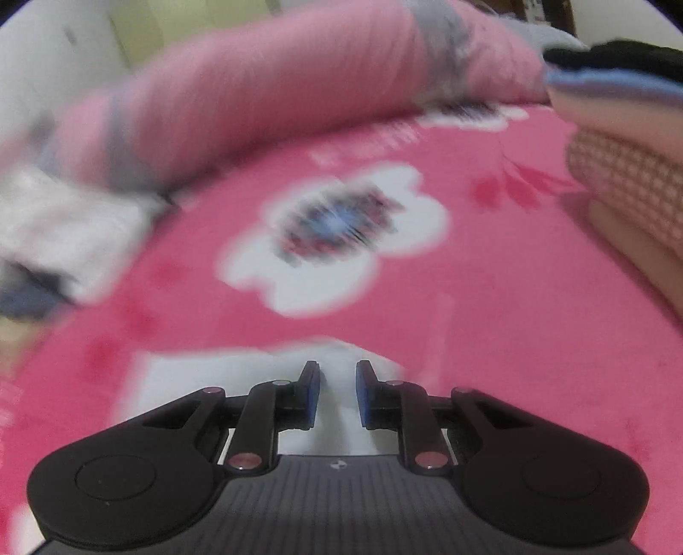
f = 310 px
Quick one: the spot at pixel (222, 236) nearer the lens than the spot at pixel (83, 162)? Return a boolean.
true

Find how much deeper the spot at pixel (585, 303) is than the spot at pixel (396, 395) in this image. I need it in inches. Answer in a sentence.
Along the depth axis, the spot at pixel (585, 303) lies beyond the spot at pixel (396, 395) by 3.9 inches.

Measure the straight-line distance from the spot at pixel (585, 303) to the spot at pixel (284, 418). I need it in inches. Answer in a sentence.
The 3D distance between the spot at pixel (585, 303) and the spot at pixel (284, 418) comes to 8.8 inches.

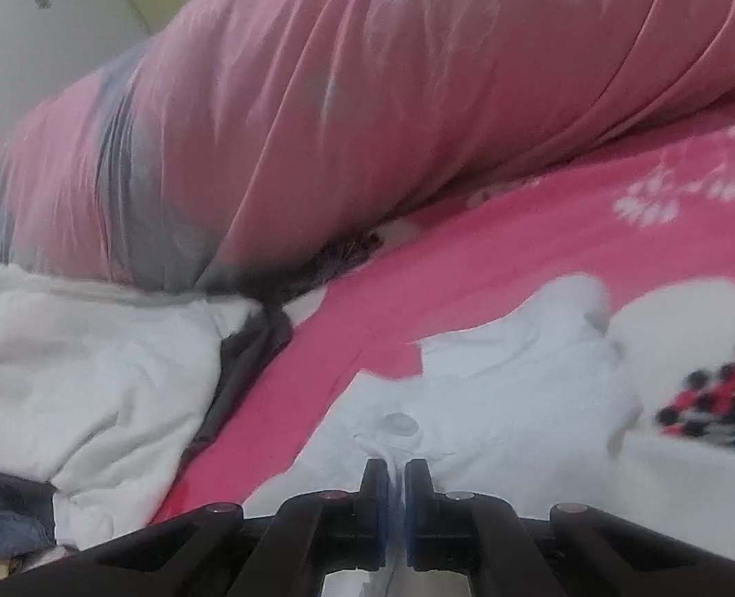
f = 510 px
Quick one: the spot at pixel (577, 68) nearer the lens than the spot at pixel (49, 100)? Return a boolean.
true

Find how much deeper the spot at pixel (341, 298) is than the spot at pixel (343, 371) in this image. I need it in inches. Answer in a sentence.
Along the depth axis, the spot at pixel (341, 298) lies beyond the spot at pixel (343, 371) by 3.5 inches.

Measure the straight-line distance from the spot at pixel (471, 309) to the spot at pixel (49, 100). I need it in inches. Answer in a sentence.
The 3D distance between the spot at pixel (471, 309) and the spot at pixel (49, 100) comes to 20.3 inches.

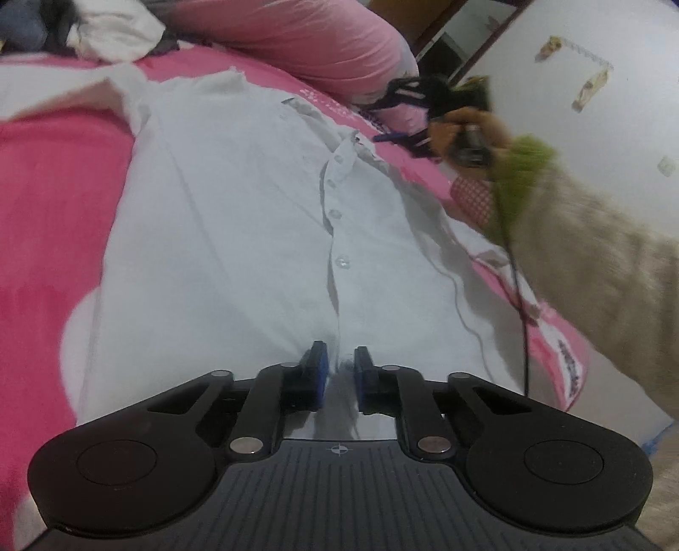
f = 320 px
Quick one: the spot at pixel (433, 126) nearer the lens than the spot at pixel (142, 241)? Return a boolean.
false

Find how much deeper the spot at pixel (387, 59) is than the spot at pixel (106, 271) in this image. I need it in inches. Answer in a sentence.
Along the depth axis, the spot at pixel (387, 59) lies beyond the spot at pixel (106, 271) by 22.3 inches.

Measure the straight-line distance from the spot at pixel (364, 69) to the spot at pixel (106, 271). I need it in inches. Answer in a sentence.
The 3D distance between the spot at pixel (364, 69) and the spot at pixel (106, 271) comes to 30.5 inches.

